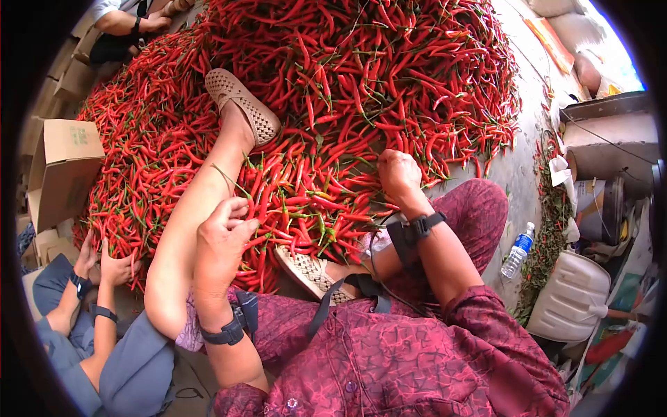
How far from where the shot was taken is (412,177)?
0.385 meters

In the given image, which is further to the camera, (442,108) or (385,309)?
(442,108)

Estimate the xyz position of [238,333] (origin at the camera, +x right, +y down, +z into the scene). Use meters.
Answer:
(-0.145, 0.168, 0.243)

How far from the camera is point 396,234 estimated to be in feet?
1.256

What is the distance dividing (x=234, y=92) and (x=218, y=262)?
35.5 centimetres

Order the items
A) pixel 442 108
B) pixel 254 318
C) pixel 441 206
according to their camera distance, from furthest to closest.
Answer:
pixel 442 108 → pixel 441 206 → pixel 254 318

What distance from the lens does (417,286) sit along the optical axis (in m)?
0.390

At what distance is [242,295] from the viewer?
287mm

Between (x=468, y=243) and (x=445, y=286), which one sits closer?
(x=445, y=286)

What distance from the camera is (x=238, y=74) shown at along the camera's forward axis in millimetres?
387

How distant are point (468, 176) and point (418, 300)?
0.365 meters

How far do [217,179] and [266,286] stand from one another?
0.274m

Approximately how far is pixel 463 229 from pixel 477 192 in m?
0.083

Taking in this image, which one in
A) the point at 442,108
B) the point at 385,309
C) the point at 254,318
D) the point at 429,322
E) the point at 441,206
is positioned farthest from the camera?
the point at 442,108

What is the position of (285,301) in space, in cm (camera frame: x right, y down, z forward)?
(-11.2, 17.1, 39.0)

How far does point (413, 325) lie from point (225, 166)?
39.8cm

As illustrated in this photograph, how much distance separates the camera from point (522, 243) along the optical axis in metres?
0.513

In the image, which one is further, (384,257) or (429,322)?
(384,257)

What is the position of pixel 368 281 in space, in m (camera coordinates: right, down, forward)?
(0.057, 0.141, 0.437)

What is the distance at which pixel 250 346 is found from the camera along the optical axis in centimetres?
28.7

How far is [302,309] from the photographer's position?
0.394m

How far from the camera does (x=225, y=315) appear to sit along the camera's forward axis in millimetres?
232

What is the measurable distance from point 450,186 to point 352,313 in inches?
16.37
